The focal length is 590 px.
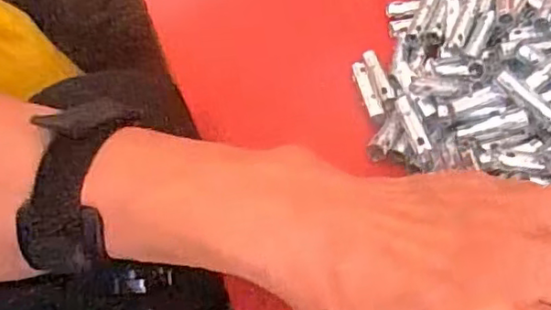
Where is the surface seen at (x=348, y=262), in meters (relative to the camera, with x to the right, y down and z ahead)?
(0.027, 0.039, 0.214)

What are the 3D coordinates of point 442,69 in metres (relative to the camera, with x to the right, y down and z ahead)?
(0.100, -0.051, 0.340)

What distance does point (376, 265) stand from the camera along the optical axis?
0.211 metres

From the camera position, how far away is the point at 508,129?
30.3cm

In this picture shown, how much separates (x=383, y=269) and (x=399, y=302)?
0.013 m

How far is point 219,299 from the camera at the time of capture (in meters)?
0.487

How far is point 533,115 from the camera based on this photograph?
304 millimetres

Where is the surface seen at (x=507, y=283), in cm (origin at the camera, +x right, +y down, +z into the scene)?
(8.0, 4.5, 19.4)

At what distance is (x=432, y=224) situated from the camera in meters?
0.216

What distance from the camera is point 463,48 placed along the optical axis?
327mm

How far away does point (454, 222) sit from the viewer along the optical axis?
0.214 meters

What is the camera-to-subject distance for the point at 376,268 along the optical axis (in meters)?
0.210

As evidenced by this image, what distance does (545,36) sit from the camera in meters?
0.325
